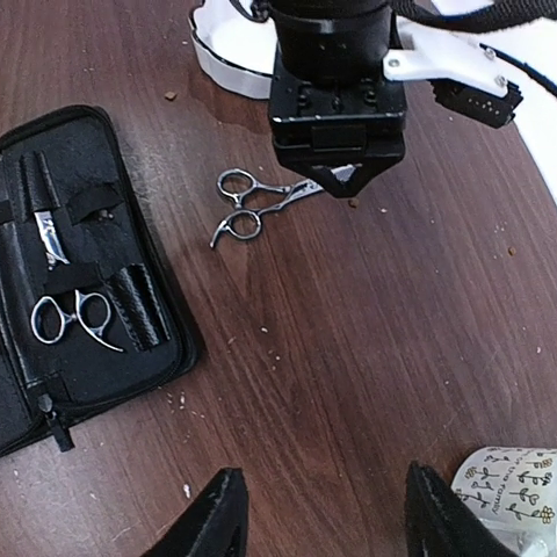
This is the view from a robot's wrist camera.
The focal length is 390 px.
**Someone wants to drag the patterned mug near (548,501) to the case near (16,389). Do they drag it right or left in the picture?**
Left.

**With the case near (16,389) as the reference, is the patterned mug near (548,501) down or up on screen?**
Down.

**After a forward step of 10 cm, would the gripper's fingertips sit beyond the case near (16,389)?**
Yes.

